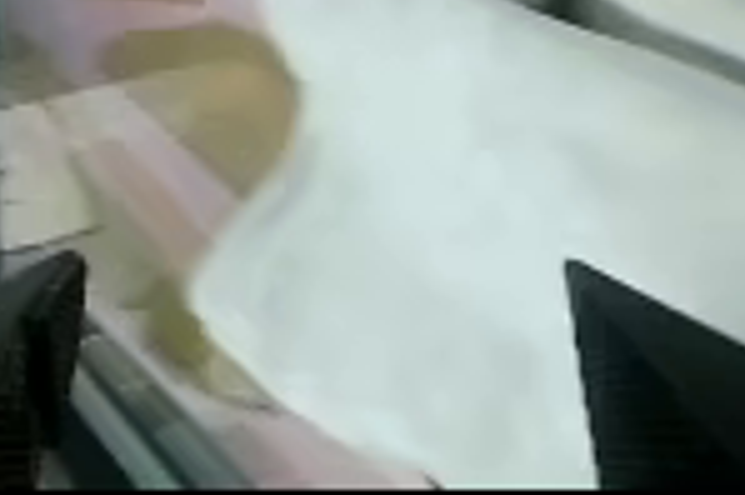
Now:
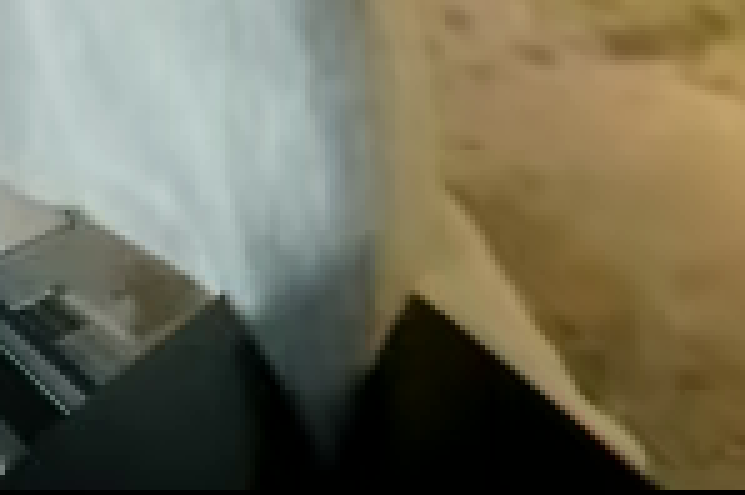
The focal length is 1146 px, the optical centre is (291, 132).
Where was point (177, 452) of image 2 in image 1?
on the gripper
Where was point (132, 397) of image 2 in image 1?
on the gripper
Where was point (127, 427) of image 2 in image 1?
on the gripper
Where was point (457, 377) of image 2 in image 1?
on the gripper
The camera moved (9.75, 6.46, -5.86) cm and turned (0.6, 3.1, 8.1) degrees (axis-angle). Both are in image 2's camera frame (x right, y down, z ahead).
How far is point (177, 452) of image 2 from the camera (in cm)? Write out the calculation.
Same point in image 1: it moves with the camera, so can't triangulate
Estimated depth ≈ 10.4 cm
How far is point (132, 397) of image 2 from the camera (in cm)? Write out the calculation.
Same point in image 1: it moves with the camera, so can't triangulate
Estimated depth ≈ 11.5 cm
